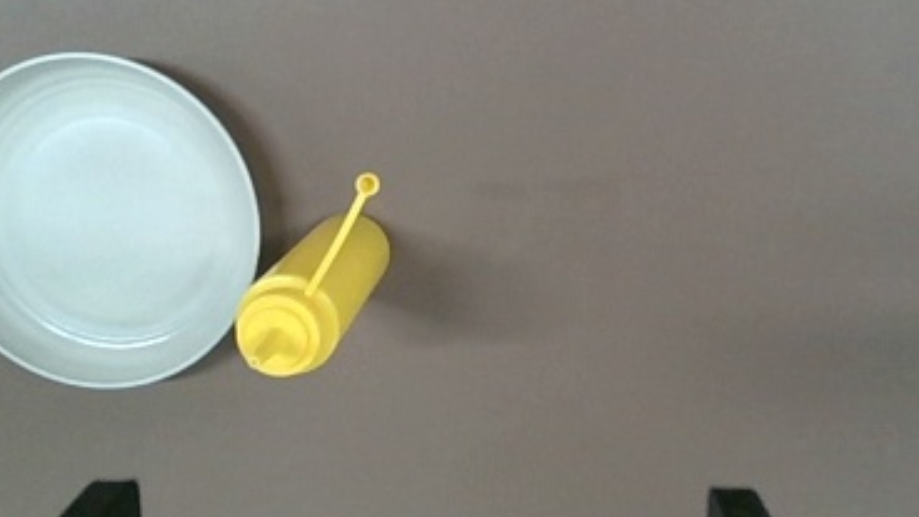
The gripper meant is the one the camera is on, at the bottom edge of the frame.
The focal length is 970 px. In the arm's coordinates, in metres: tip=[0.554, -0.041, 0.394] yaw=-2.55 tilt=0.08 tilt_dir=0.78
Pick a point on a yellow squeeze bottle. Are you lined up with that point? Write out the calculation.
Yellow squeeze bottle: pixel (298, 310)
Going straight down, the gripper lands at: (521, 173)
Offset right in the image ≈ -0.092 m
Offset up in the image ≈ -0.038 m
Image right, in the arm's axes = (cos(yaw), sin(yaw)) = (cos(-2.55), sin(-2.55)) = (-0.830, -0.558)
Image up, in the arm's axes = (-sin(yaw), cos(yaw)) = (0.558, -0.830)
Move = offset right · image right + offset up · image up = -0.092 · (-0.830, -0.558) + (-0.038) · (0.558, -0.830) = (0.055, 0.083) m
New position = tip + move = (0.554, -0.041) + (0.055, 0.083) = (0.609, 0.042) m
Length of the move = √(0.055² + 0.083²) = 0.100 m
Lined up (within 0.02 m)? 0.100 ≥ 0.02, so no
